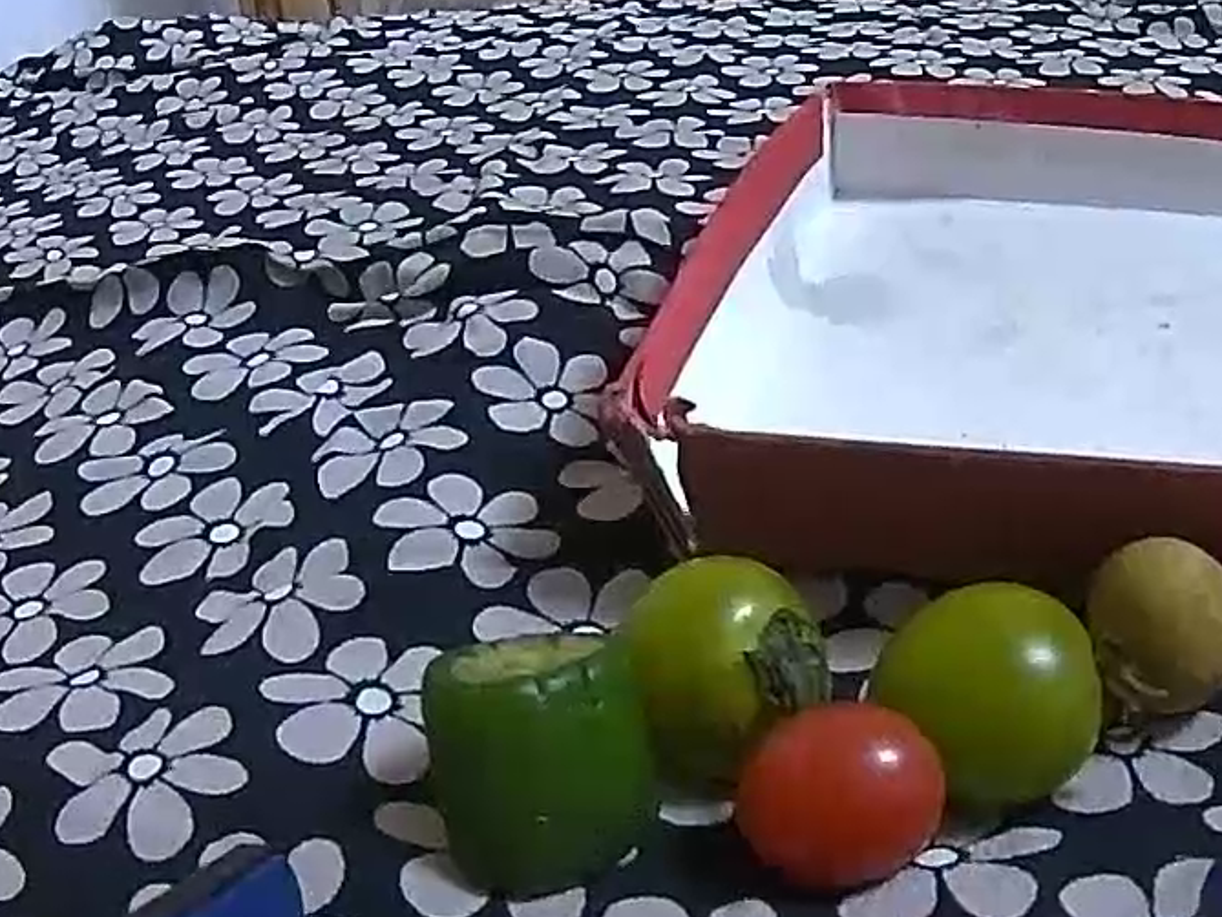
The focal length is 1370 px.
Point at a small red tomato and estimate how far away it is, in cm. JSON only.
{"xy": [841, 793], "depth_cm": 17.5}
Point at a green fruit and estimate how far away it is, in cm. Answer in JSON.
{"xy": [992, 669], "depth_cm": 18.9}
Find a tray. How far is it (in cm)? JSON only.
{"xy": [961, 331], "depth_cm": 32.1}
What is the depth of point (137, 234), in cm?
42.8
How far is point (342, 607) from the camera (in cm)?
24.0
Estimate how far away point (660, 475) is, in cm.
23.6
